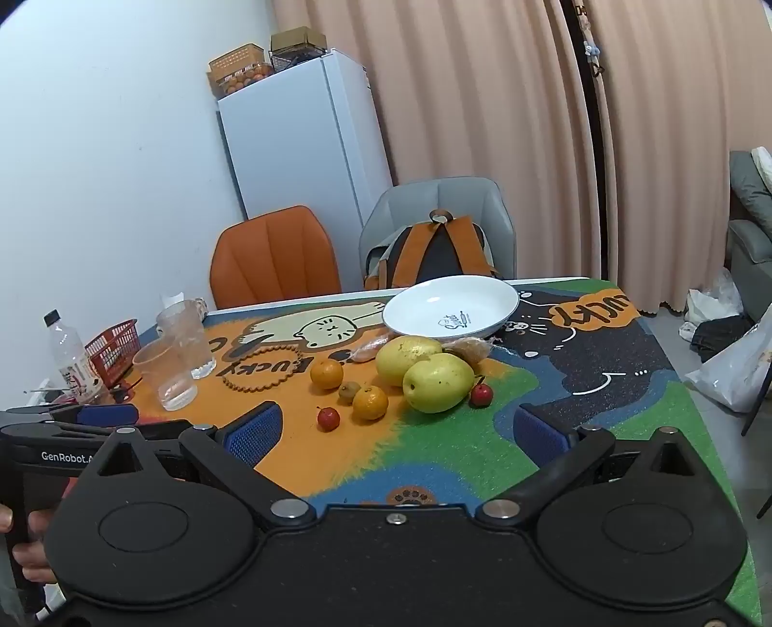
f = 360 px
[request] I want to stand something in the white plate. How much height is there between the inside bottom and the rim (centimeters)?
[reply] 3.3
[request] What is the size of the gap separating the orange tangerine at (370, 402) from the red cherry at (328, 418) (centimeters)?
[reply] 1.7
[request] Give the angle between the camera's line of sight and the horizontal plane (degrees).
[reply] 25
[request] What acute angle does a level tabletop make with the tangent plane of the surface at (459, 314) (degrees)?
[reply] 3
